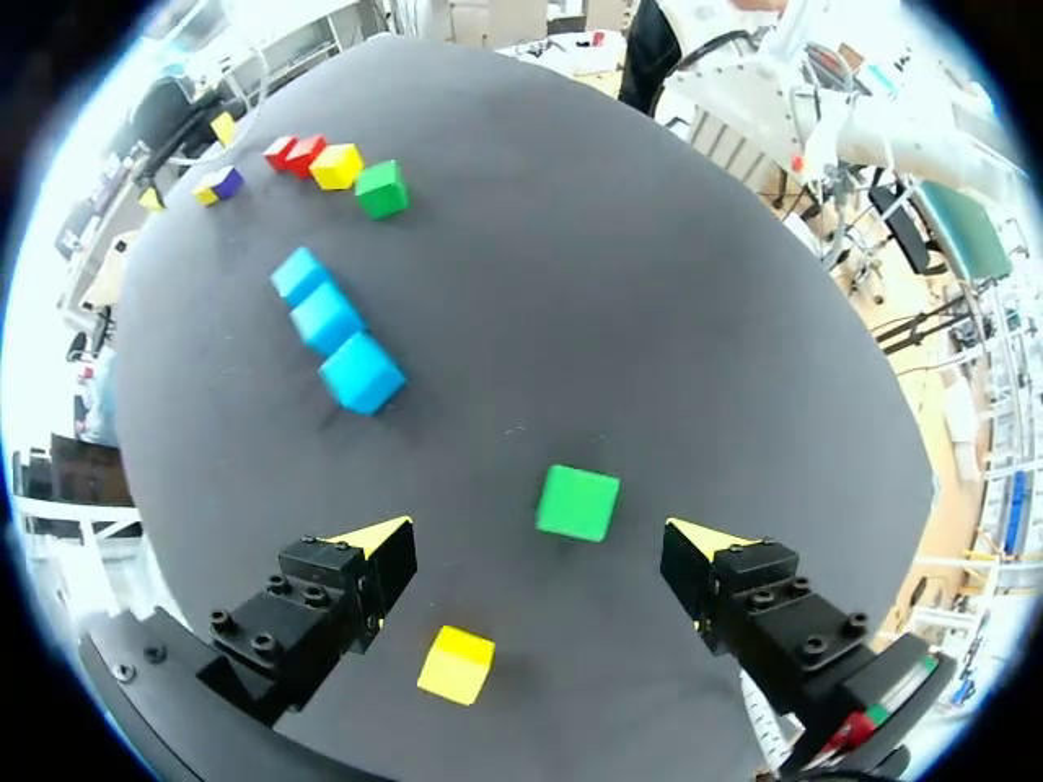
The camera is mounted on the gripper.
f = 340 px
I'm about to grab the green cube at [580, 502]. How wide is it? 0.03 m
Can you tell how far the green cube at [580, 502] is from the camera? 0.15 m
